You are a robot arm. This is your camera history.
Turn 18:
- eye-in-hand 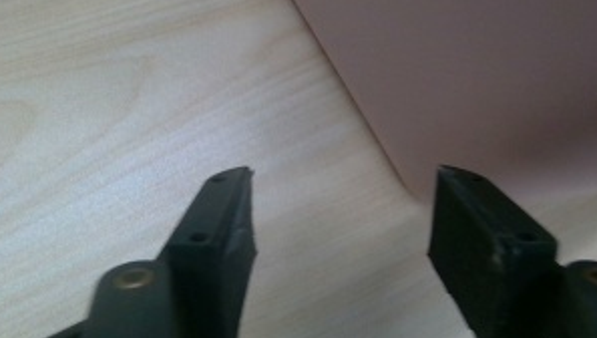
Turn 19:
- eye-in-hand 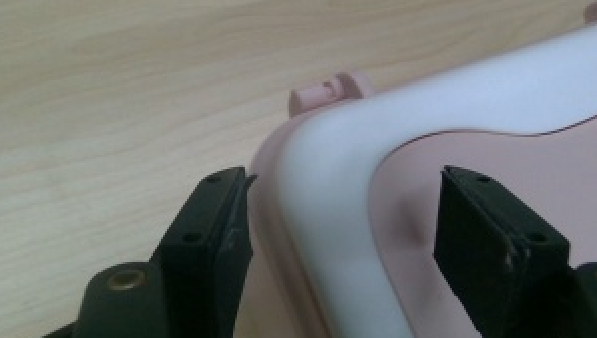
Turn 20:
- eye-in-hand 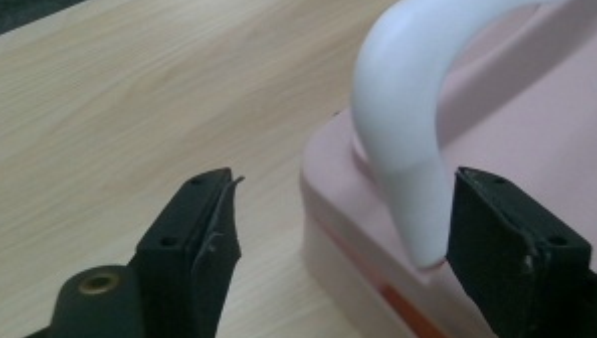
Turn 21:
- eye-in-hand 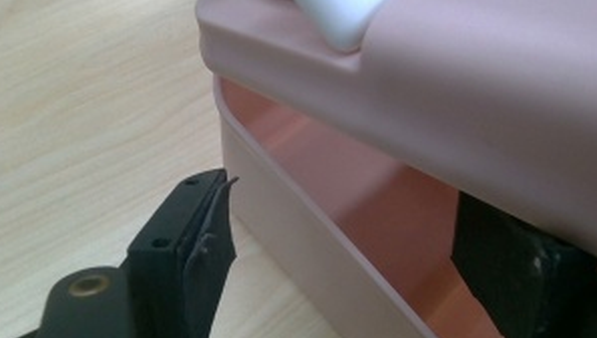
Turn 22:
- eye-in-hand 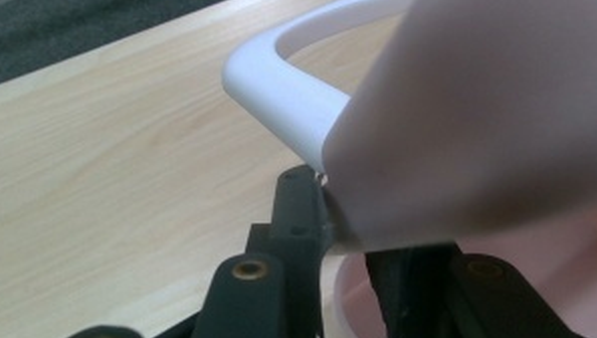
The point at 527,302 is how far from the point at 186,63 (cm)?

35.5

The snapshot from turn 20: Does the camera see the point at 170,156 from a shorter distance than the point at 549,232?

No

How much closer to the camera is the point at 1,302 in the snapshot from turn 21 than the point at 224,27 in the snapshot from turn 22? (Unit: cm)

16.3

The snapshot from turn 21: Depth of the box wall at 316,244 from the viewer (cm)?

17.6

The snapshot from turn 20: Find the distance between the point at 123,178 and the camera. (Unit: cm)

33.4

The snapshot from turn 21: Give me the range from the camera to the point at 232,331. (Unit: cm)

24.3

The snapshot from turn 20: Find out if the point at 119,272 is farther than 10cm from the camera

No

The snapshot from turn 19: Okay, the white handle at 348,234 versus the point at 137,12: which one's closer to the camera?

white handle at 348,234

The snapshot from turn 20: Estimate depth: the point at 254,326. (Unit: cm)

29.7

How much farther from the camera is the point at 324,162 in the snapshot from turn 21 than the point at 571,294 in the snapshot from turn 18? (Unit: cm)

22.3

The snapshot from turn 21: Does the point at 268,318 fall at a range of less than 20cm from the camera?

No

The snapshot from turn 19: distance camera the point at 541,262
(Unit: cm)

7.0

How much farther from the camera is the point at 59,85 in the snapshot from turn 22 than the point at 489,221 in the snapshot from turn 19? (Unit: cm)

28.6

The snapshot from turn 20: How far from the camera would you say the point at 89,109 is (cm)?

35.5

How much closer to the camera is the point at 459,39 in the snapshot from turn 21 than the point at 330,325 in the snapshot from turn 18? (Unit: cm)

8.3

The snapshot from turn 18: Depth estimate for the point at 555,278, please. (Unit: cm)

6.9

